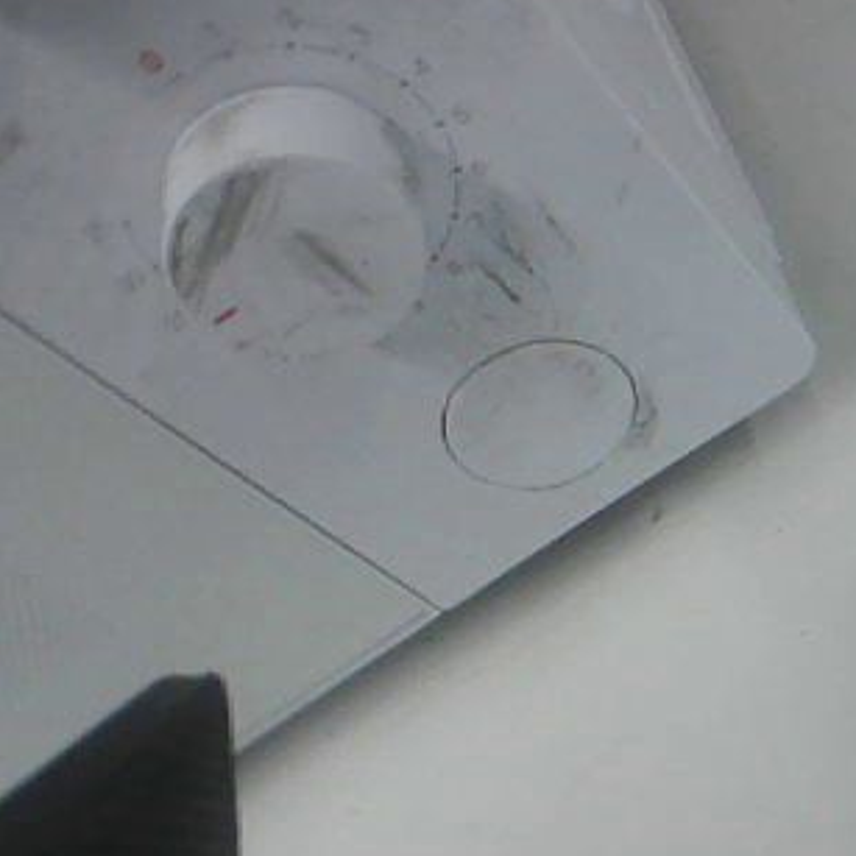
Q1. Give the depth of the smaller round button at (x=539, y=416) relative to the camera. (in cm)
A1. 25 centimeters.

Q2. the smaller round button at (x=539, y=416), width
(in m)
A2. 0.04 meters.

